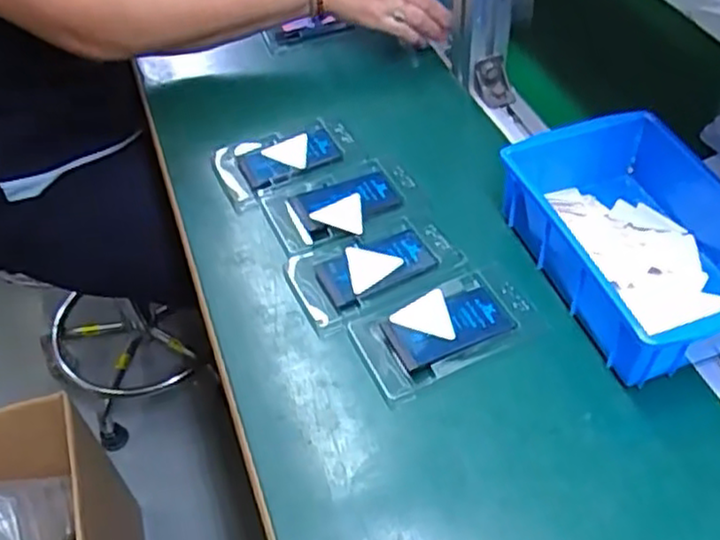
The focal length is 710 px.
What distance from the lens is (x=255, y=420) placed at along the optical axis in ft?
1.554

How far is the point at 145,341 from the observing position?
1.344 m

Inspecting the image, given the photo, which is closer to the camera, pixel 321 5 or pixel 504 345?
pixel 504 345

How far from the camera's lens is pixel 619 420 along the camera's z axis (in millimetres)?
449

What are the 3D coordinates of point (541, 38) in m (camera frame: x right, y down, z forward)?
(0.257, -0.328, 0.997)

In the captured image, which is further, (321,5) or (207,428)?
(207,428)

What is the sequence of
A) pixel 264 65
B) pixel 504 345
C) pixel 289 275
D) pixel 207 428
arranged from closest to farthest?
pixel 504 345 < pixel 289 275 < pixel 264 65 < pixel 207 428

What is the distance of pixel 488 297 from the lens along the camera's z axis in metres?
0.514

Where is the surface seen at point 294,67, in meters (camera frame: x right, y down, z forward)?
(-0.069, -0.214, 0.750)

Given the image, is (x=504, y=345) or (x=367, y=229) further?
(x=367, y=229)

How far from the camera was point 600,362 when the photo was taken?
0.470 metres

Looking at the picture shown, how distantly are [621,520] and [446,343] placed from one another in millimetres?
154

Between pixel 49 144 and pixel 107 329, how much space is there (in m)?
0.553

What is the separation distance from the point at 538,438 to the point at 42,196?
0.662 meters

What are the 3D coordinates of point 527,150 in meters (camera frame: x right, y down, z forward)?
(0.126, -0.090, 0.531)

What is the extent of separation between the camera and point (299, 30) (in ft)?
2.428

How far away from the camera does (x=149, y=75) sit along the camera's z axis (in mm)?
751

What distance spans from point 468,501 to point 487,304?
5.66 inches

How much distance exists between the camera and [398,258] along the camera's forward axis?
1.771 feet

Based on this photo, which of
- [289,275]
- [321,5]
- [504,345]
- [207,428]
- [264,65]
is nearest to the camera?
[504,345]

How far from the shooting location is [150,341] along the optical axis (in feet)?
4.399

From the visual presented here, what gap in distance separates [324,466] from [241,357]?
10.6 centimetres

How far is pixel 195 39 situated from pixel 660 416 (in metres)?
0.533
